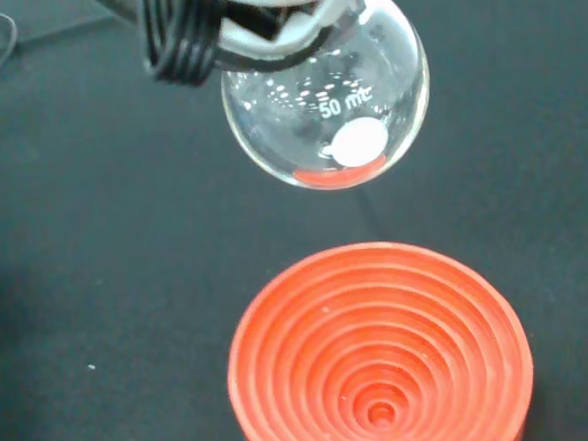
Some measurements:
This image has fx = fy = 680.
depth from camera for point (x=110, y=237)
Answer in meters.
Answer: 0.346 m
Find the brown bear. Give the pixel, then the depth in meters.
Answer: Not found
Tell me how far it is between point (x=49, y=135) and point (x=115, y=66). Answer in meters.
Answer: 0.074 m
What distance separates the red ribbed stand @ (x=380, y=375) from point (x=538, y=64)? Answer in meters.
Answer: 0.253 m
